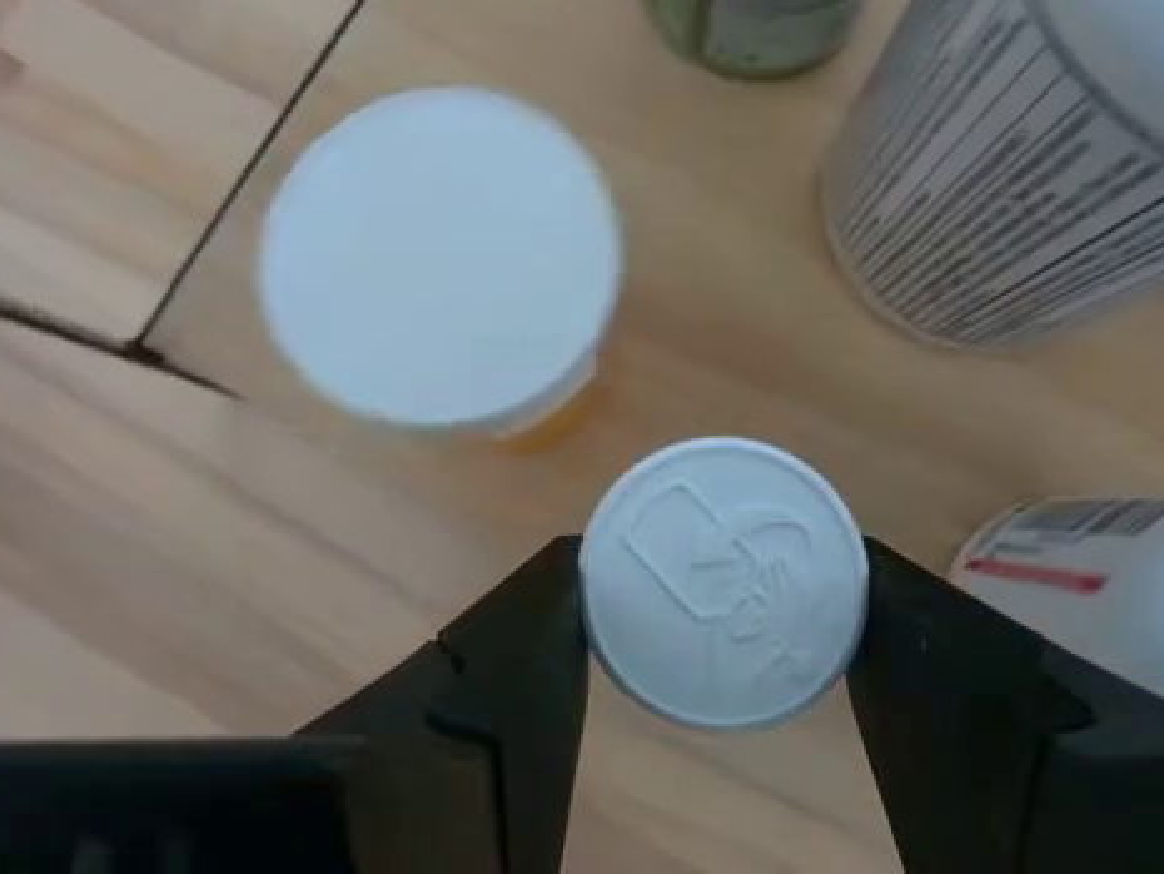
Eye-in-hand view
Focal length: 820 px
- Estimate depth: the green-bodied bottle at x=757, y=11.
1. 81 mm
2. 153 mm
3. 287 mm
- 2. 153 mm
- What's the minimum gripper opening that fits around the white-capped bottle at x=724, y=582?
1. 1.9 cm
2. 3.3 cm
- 2. 3.3 cm
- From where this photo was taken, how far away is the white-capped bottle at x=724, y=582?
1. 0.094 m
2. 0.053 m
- 1. 0.094 m
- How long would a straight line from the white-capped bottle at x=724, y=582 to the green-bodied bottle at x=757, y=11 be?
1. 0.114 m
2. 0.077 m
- 1. 0.114 m
